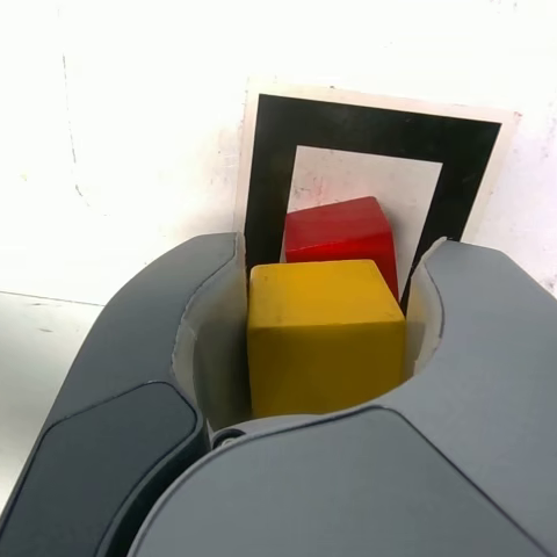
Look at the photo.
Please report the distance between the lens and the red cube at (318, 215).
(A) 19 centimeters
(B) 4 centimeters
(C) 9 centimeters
A

